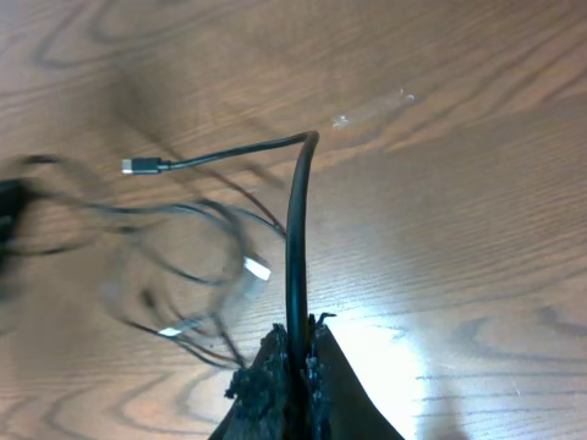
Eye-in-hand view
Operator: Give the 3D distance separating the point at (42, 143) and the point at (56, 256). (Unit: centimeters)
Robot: 14.8 cm
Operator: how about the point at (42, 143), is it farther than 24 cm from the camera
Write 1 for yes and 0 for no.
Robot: 1
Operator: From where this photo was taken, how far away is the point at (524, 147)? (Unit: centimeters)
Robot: 36.5 cm
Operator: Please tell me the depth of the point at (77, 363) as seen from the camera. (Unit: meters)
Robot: 0.513 m
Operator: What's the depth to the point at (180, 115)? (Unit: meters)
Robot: 0.454 m
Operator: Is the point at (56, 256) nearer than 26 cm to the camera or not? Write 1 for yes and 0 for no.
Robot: 0
